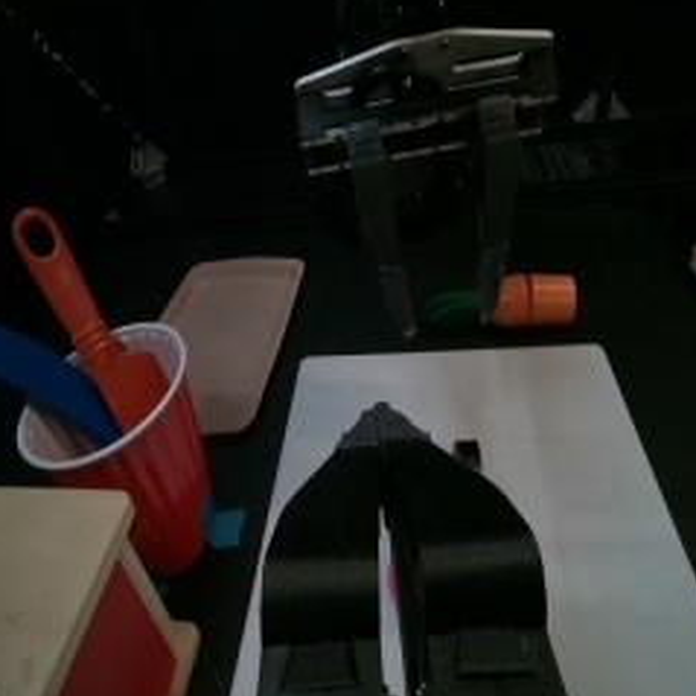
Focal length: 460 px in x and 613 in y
distance from camera to the spot at <493, 362> (cm)? Roughly is fine. Reply in plain English. Answer: The depth is 40cm.
distance from camera to the spot at <275, 155> (cm)? Roughly is fine. Reply in plain English. Answer: The depth is 78cm.
distance from camera to the spot at <149, 313> (cm)? Roughly is fine. Reply in plain English. Answer: The depth is 53cm.
